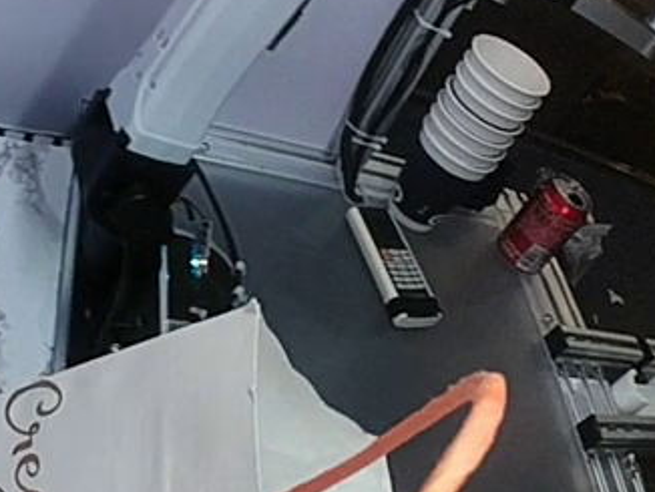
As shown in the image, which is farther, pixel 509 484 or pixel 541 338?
pixel 541 338

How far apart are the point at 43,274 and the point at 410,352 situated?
32.7 cm

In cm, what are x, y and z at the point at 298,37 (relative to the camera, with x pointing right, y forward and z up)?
(-2.6, 65.5, 20.8)

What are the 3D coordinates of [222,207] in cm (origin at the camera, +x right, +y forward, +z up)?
(-9.8, 63.0, 3.6)

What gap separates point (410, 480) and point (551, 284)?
36.5cm

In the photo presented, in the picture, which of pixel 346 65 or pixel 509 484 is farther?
pixel 346 65

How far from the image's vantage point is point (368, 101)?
2.302 feet

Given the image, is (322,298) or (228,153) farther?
(228,153)

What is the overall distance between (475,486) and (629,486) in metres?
0.210

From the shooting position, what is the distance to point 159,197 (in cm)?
44.1

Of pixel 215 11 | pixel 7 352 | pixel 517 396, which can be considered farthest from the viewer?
pixel 517 396

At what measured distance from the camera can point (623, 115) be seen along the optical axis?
243.1cm

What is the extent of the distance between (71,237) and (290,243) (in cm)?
20.6

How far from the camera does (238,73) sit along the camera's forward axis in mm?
396

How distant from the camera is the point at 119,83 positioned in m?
0.415

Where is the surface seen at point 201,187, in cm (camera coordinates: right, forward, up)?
(-11.9, 63.6, 5.6)

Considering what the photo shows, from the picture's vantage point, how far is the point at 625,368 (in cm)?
74.0

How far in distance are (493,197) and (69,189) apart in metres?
0.493

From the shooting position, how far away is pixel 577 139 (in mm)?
2476

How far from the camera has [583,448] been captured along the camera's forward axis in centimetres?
62.6

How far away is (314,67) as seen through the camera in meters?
0.680

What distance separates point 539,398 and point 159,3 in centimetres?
53.1

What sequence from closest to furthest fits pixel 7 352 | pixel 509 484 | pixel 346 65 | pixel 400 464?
1. pixel 7 352
2. pixel 400 464
3. pixel 509 484
4. pixel 346 65
